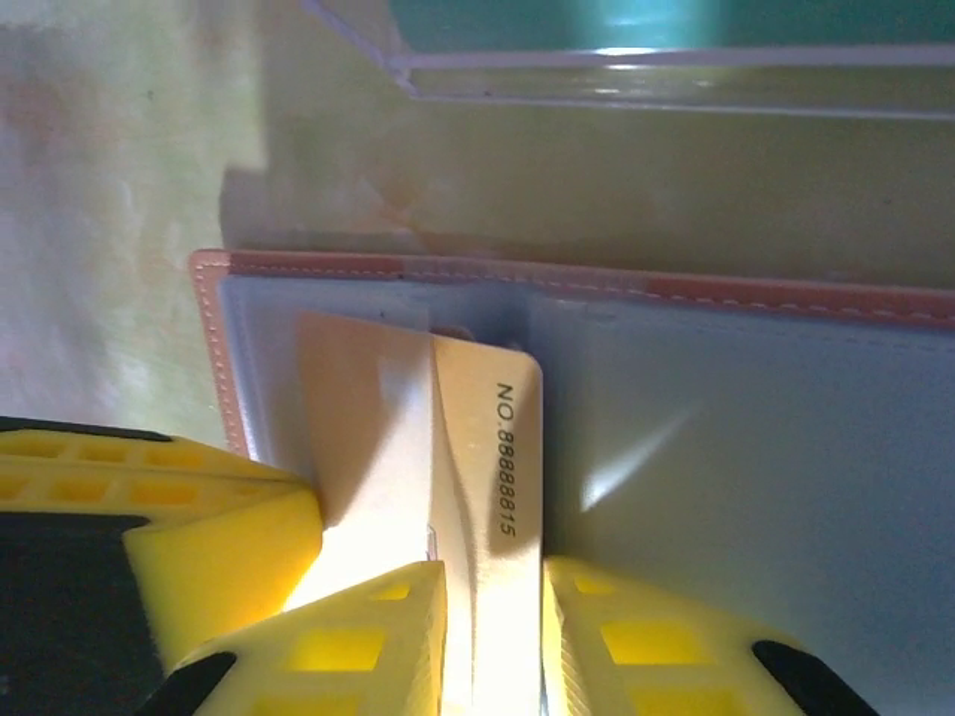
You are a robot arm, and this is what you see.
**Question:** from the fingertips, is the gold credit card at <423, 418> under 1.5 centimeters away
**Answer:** No.

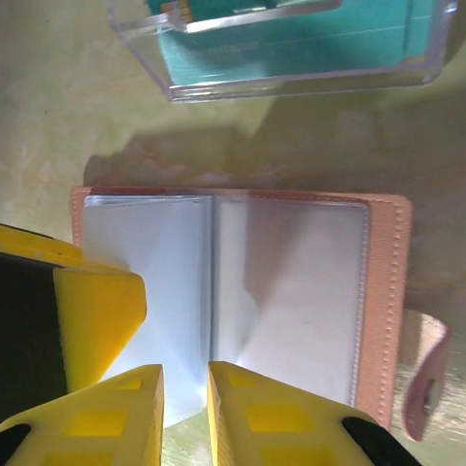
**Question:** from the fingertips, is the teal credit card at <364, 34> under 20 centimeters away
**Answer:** Yes.

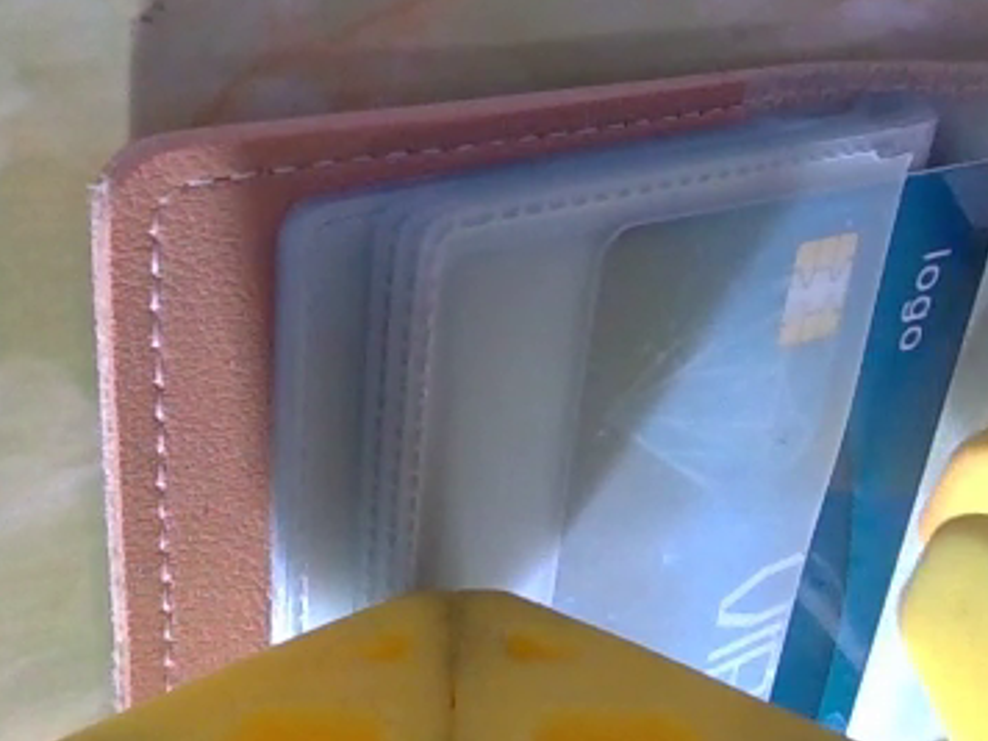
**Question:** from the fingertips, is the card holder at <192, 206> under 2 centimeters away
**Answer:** No.

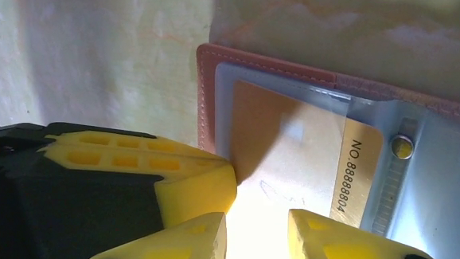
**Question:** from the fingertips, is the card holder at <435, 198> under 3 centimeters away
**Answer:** No.

